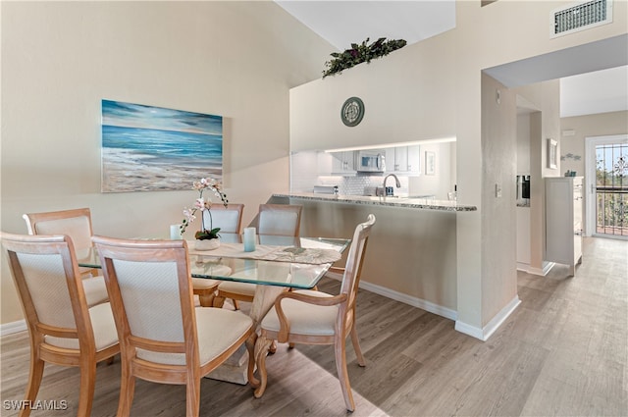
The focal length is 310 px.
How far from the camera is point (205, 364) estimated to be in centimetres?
141

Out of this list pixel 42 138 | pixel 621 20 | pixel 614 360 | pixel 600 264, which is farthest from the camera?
pixel 600 264

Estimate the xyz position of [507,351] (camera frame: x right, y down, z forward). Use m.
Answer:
(1.44, 1.06, 2.32)

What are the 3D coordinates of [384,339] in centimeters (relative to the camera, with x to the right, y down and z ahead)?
(56, 104, 248)

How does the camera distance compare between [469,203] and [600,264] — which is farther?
[600,264]

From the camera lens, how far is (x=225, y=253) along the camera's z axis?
86.9 inches

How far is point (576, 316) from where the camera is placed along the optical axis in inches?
114

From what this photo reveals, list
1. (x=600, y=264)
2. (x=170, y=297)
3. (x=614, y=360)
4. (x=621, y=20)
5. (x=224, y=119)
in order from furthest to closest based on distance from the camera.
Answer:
1. (x=600, y=264)
2. (x=224, y=119)
3. (x=614, y=360)
4. (x=621, y=20)
5. (x=170, y=297)

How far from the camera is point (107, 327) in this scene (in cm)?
167

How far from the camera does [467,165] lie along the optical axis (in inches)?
101

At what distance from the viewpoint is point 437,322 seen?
9.20 ft

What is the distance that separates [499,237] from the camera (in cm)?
281

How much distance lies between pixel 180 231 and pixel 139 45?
2.10 m

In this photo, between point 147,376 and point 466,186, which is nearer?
point 147,376

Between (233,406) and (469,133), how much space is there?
256cm

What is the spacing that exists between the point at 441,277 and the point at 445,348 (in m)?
0.74

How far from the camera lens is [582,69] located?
2.30 metres

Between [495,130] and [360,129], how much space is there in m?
1.34

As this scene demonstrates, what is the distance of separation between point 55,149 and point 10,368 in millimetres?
1727

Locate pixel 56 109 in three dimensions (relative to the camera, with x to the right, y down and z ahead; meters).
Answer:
(-2.25, -0.87, 2.73)

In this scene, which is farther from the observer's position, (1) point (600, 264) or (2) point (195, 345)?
(1) point (600, 264)

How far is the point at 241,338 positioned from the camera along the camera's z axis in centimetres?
166

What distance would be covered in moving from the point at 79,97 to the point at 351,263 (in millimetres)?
2900
